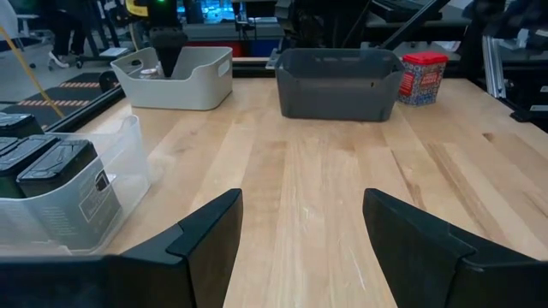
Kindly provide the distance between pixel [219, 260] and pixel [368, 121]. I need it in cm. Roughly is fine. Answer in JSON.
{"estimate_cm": 41}
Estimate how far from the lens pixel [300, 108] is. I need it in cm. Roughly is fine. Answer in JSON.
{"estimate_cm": 44}
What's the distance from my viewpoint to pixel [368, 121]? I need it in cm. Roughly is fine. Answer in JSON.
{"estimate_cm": 44}
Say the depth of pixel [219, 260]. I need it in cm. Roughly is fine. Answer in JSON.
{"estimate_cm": 8}
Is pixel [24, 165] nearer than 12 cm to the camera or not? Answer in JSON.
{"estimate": false}
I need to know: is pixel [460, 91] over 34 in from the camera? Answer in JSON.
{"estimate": false}
